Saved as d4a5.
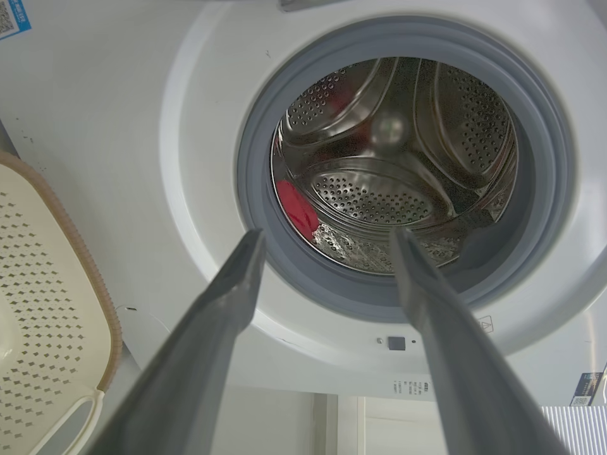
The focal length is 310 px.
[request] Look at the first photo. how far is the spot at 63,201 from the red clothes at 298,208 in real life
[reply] about 320 mm
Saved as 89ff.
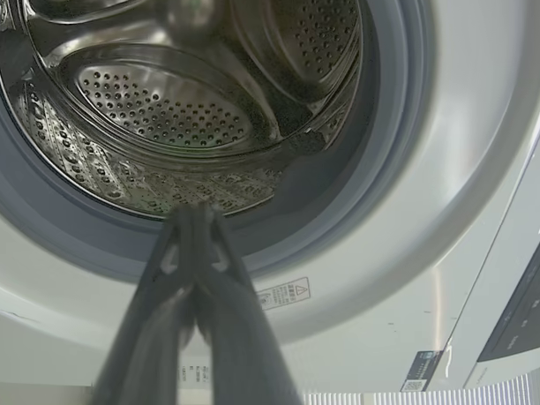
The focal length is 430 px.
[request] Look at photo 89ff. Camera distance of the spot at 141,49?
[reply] about 644 mm
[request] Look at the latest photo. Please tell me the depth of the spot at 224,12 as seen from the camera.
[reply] about 623 mm
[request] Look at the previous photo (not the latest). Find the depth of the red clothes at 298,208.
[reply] about 524 mm
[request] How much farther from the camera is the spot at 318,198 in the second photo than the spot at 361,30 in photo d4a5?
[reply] 110 mm
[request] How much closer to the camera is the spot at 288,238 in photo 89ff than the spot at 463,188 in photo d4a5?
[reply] 292 mm
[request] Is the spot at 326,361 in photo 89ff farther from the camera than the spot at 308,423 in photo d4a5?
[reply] no
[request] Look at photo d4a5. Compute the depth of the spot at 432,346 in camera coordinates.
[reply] about 71 mm
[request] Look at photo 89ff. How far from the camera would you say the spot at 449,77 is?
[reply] about 306 mm
